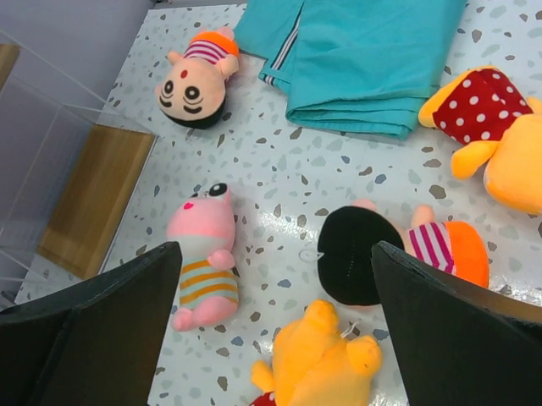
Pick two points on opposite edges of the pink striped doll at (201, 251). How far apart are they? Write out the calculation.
Actual size ≈ 16.5 cm
Opposite edges: (199, 198), (206, 326)
Apparent size = sqrt((206 - 199)^2 + (326 - 198)^2) = 128 px
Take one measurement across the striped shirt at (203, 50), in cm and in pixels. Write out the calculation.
Actual size ≈ 6.5 cm
Opposite edges: (188, 47), (225, 56)
Apparent size = sqrt((225 - 188)^2 + (56 - 47)^2) = 38 px
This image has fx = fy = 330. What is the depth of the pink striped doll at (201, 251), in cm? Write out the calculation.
Depth = focal length * actual size / apparent size = 330 * 16.5 / 128 = 42.5 cm
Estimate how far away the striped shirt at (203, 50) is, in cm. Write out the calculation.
Depth = focal length * actual size / apparent size = 330 * 6.5 / 38 = 56.4 cm
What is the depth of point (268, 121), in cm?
53.8
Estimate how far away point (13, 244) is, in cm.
64.0
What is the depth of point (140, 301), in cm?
10.7
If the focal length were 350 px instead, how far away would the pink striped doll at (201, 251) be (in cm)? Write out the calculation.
Depth = focal length * actual size / apparent size = 350 * 16.5 / 128 = 45.1 cm
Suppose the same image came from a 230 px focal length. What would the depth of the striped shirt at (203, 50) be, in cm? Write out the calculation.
Depth = focal length * actual size / apparent size = 230 * 6.5 / 38 = 39.3 cm
